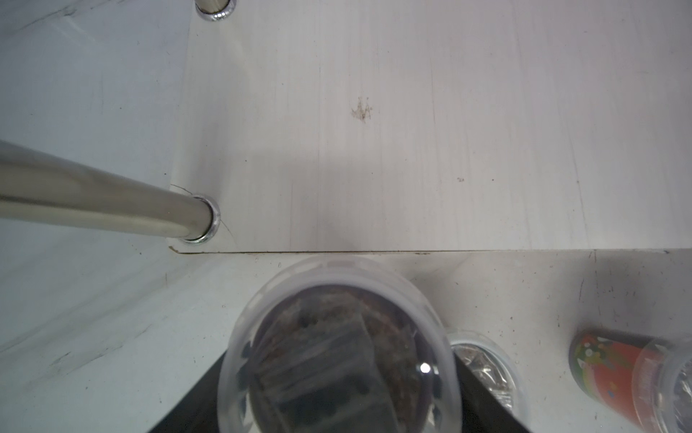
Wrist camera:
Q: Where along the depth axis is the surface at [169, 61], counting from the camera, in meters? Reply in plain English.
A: The surface at [169, 61] is at a depth of 0.255 meters.
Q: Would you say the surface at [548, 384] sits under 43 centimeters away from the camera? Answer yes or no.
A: yes
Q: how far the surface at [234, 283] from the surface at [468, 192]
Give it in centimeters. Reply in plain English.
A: Taking depth into account, the surface at [234, 283] and the surface at [468, 192] are 19.9 centimeters apart.
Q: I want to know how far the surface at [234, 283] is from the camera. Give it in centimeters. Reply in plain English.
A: The distance between the lens and the surface at [234, 283] is 21.6 centimeters.
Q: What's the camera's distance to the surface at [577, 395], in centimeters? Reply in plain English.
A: The surface at [577, 395] sits 19.2 centimeters from the camera.
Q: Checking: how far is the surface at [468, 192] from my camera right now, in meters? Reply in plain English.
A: The range from the camera to the surface at [468, 192] is 0.157 meters.
